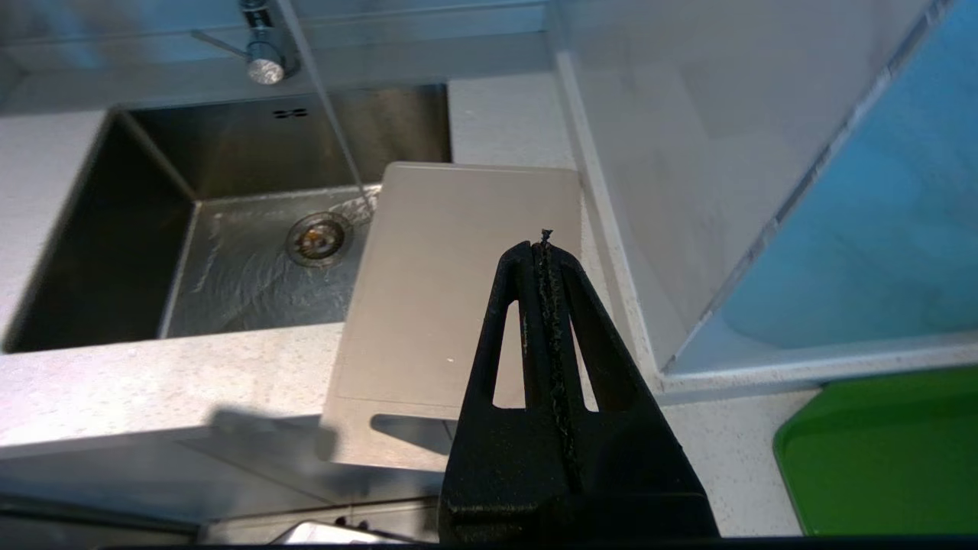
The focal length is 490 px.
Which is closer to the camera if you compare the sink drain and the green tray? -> the green tray
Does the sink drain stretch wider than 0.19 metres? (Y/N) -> N
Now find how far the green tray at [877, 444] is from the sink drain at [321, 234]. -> 0.814 metres
